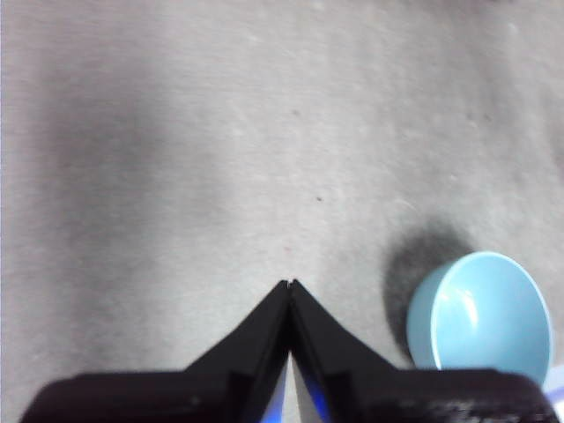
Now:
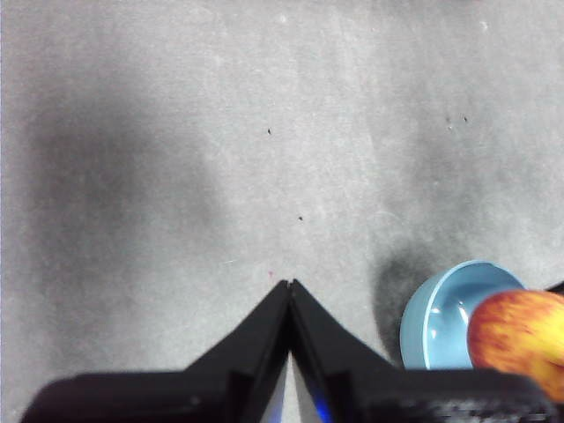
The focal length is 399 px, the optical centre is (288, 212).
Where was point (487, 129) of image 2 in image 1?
[508, 129]
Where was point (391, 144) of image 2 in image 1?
[413, 136]
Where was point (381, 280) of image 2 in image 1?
[392, 266]
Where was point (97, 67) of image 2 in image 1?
[139, 36]
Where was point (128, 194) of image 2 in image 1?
[160, 160]
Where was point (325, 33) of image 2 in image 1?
[357, 21]
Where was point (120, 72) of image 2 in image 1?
[160, 43]
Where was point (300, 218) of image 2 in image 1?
[319, 199]
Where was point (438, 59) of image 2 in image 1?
[465, 57]
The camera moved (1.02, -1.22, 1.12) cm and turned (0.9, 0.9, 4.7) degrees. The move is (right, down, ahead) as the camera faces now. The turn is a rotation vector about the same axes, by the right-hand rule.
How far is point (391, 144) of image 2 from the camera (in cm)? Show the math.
Match in image 1: (413, 136)
Lens distortion: small
Without the rotation = (413, 136) rotated by (-0.9, -0.9, -4.7) degrees = (399, 133)
Shift in y = 133 - 144 = -11 px
Pixels from centre = 133 - 212 = -79 px
Depth = (focal length * move down - pixels from centre * move ahead) / shift = (399 * (-1.22) - (-79) * 1.12) / (-11) = (-486.78 - (-88.48)) / (-11) = -398.3 / (-11) = 36.2 cm
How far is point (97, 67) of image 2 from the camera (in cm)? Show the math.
Match in image 1: (139, 36)
Lens distortion: small
Without the rotation = (139, 36) rotated by (-0.9, -0.9, -4.7) degrees = (119, 55)
Shift in x = 119 - 97 = 22 px
Pixels from centre = 119 - 288 = -169 px
Depth = (focal length * move right - pixels from centre * move ahead) / shift = (399 * 1.02 - (-169) * 1.12) / 22 = (406.98 - (-189.28)) / 22 = 596.26 / 22 = 27.1 cm
